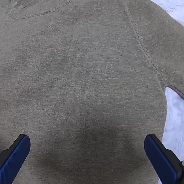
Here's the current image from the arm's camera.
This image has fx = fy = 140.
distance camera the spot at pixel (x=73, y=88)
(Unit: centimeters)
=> 18.5 centimeters from the camera.
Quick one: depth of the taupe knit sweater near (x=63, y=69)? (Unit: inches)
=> I'd say 7.3 inches.
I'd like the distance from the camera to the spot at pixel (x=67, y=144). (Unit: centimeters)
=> Looks like 17.3 centimeters.
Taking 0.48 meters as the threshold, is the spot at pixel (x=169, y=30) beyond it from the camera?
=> no
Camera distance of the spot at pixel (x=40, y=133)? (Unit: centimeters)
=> 17.3 centimeters from the camera.
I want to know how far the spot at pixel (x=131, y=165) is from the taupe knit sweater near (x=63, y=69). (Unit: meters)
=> Roughly 0.170 meters in a straight line.
